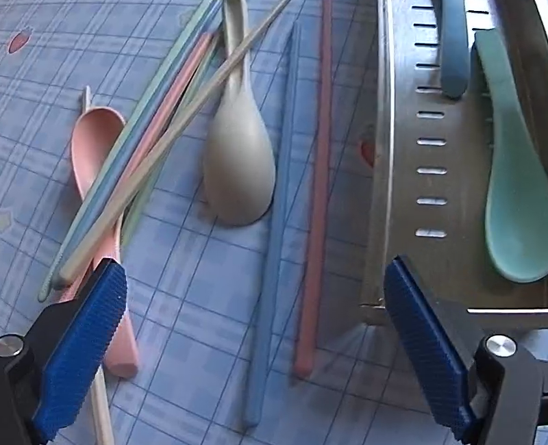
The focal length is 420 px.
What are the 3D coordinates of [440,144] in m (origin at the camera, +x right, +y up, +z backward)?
(0.086, 0.038, -0.204)

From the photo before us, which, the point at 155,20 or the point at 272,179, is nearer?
the point at 272,179

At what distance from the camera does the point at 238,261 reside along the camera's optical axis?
0.678 ft

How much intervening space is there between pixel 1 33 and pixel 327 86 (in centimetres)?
32.8

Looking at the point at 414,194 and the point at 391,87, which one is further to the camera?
the point at 414,194

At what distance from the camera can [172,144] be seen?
0.737 ft

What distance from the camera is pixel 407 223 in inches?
7.66

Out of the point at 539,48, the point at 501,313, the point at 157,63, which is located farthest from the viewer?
the point at 157,63

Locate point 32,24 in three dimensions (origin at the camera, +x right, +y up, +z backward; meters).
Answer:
(-0.222, 0.173, -0.308)

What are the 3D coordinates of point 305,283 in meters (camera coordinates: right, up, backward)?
(0.014, -0.029, -0.195)

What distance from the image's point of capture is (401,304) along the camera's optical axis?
102 mm

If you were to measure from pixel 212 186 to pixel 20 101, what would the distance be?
191 millimetres

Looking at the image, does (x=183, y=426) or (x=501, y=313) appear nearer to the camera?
(x=501, y=313)

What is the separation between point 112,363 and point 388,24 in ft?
0.70

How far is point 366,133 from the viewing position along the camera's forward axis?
0.21 metres

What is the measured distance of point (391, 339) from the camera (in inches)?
7.14

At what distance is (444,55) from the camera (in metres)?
0.20

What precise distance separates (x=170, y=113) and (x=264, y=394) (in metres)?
0.16

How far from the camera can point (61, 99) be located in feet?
0.87

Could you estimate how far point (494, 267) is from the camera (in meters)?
0.18

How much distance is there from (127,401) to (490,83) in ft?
0.81

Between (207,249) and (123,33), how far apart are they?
0.18 meters

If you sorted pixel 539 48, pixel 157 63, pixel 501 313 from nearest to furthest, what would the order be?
pixel 501 313, pixel 539 48, pixel 157 63
